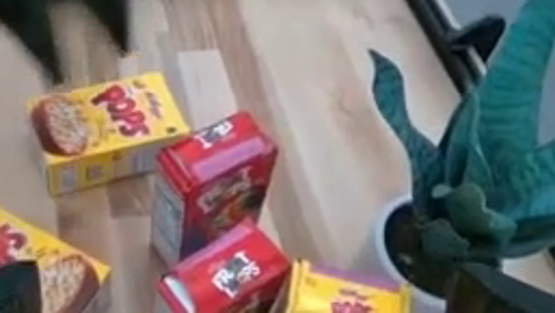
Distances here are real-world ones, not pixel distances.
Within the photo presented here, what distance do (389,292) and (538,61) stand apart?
179 millimetres

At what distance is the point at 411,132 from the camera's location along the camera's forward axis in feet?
1.490

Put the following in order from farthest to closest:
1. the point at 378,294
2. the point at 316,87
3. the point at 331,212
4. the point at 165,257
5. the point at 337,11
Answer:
the point at 337,11
the point at 316,87
the point at 331,212
the point at 165,257
the point at 378,294

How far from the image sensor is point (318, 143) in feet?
2.125

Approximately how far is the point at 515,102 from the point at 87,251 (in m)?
0.322

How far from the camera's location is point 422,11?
76.9cm

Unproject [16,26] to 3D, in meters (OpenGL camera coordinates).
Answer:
(-0.171, 0.085, -0.440)

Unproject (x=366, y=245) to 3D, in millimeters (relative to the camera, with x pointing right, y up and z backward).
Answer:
(64, -67, -537)

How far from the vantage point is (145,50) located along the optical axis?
678mm

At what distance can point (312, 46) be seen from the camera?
0.725 m

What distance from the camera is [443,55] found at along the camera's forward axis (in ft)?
2.410

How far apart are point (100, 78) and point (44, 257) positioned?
22.2 centimetres

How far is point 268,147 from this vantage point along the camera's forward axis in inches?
18.57

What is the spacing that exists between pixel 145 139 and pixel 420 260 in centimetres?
22.9

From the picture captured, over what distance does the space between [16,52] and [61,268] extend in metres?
0.265

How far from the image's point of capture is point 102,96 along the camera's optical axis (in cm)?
57.5

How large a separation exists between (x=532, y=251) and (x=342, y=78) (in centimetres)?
31.1

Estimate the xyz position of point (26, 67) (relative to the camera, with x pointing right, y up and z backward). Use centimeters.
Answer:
(-23.5, 8.3, -63.2)

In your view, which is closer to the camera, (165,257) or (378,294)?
(378,294)

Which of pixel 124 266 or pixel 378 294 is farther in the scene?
pixel 124 266

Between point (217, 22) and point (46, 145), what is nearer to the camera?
point (46, 145)

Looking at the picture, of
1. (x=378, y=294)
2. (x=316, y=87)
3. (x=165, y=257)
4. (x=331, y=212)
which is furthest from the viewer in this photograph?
(x=316, y=87)

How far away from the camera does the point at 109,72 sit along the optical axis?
652 millimetres
